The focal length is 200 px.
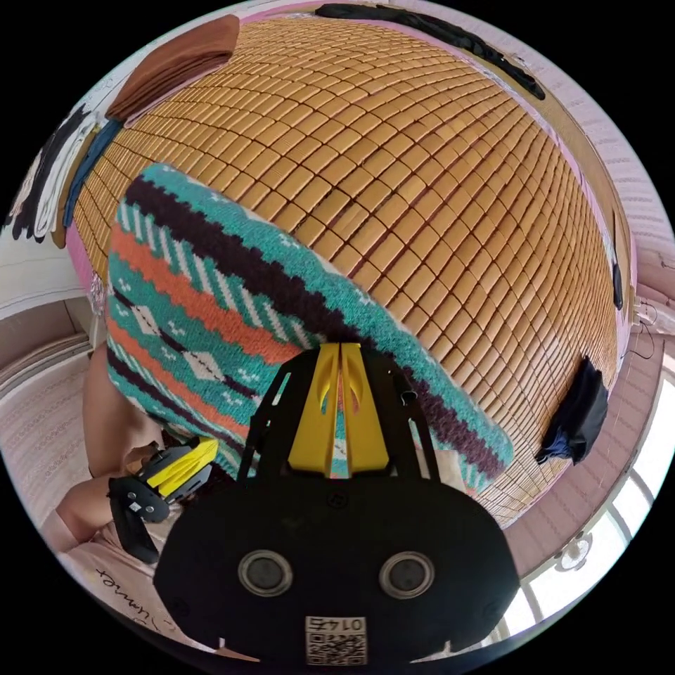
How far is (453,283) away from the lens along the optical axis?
0.458ft

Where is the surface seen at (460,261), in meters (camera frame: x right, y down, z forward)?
(0.099, -0.067, 0.135)

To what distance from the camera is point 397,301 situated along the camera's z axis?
13.9 cm

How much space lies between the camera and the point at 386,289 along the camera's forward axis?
0.448 ft

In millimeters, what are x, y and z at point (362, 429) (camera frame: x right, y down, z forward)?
(9, 32, 70)

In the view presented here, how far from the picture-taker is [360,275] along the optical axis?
13.4 cm

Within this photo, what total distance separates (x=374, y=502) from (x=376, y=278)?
0.423 ft

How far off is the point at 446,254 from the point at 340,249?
0.085 meters

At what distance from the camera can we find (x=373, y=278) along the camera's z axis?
135 mm

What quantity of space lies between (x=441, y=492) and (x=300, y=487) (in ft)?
0.135

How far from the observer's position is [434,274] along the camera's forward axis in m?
0.137

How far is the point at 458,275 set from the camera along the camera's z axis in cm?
13.8

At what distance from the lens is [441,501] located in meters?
0.041

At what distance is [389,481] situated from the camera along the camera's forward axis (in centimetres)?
4.8

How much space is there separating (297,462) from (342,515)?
0.025m

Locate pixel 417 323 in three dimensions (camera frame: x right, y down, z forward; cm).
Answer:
(6.0, -1.5, 14.4)
